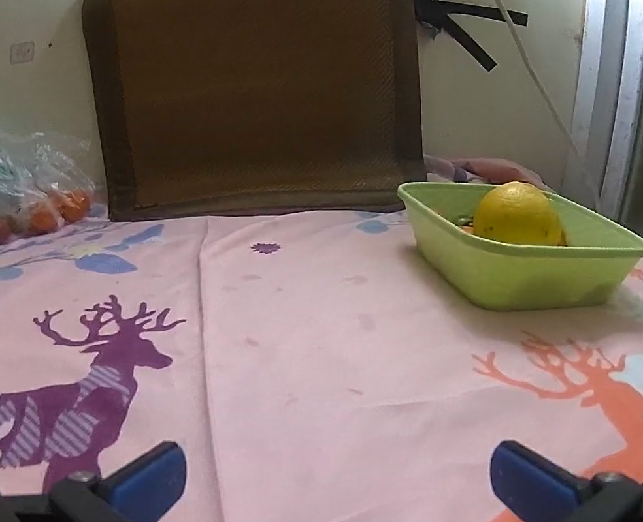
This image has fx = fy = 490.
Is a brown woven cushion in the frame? Yes.
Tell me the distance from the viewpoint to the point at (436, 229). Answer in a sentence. In camera coordinates, the point at (436, 229) has a depth of 343 millimetres.
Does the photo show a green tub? Yes.
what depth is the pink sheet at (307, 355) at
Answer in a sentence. The z-distance from the camera to the pink sheet at (307, 355) is 270 millimetres.
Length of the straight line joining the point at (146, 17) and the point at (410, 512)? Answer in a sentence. The Euclidean distance from the point at (146, 17) to the point at (410, 512) measures 560 millimetres.
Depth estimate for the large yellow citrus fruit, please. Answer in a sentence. From where the picture was taken, the large yellow citrus fruit is about 321 millimetres away.
